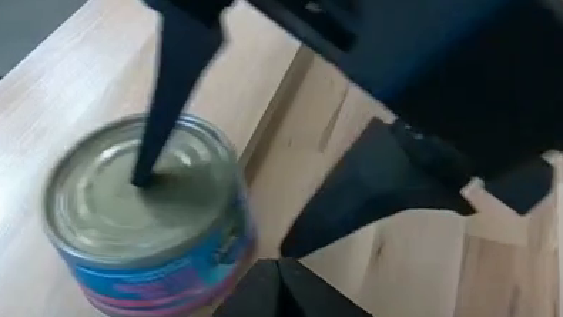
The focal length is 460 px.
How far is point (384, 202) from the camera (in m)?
0.180
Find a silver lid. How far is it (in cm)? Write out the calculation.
Pixel: (123, 224)
Opposite edges: (46, 192), (233, 192)
Apparent size = 233 - 46 = 187 px
Actual size: about 7.4 cm
Distance = focal length * actual size / apparent size = 460 * 7.4 / 187 = 18.2 cm
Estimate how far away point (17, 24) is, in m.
2.447
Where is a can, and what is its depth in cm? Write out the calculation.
Pixel: (154, 242)
Opposite edges: (71, 269), (237, 164)
Apparent size = sqrt((237 - 71)^2 + (269 - 164)^2) = 196 px
Actual size: about 7.3 cm
Distance = focal length * actual size / apparent size = 460 * 7.3 / 196 = 17.1 cm
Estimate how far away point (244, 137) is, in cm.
25.7
